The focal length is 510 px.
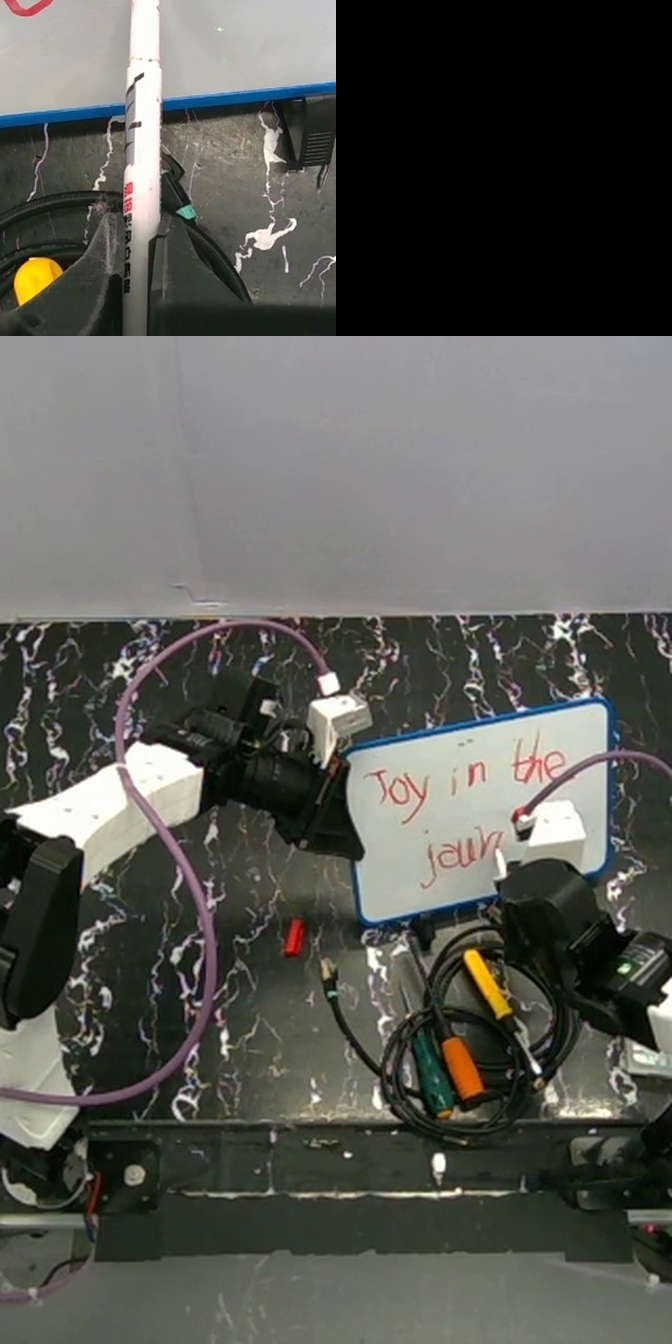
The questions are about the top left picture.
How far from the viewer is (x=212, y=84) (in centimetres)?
17.8

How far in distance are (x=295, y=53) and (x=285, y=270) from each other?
0.091 meters

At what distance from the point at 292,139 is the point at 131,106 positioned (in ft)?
0.294

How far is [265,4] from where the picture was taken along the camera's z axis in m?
0.155

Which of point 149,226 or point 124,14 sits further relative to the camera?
point 124,14

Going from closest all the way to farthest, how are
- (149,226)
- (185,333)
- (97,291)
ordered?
(185,333) → (97,291) → (149,226)

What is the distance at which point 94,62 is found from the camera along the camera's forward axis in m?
0.168

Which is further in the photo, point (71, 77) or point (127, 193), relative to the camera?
point (71, 77)

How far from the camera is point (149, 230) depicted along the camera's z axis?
0.132m

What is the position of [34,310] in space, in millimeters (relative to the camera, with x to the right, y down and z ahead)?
(-21, 22, 78)

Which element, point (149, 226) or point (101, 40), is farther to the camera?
point (101, 40)

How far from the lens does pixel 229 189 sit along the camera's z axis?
21.4 centimetres

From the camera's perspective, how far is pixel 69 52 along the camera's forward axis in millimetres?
164

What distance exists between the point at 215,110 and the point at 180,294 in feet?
0.455

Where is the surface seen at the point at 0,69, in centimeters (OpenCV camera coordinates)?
(-5.5, -3.3, 16.7)

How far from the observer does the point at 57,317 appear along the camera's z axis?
0.074m

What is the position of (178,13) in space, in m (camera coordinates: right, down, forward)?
(0.003, -0.047, 0.155)

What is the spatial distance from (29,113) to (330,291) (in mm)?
141

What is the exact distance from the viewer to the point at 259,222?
213mm

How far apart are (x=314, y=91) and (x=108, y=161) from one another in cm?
8.8

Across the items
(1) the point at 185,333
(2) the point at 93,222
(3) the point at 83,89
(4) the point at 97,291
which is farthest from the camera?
(2) the point at 93,222

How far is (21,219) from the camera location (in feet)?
0.652

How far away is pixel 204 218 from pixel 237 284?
32mm
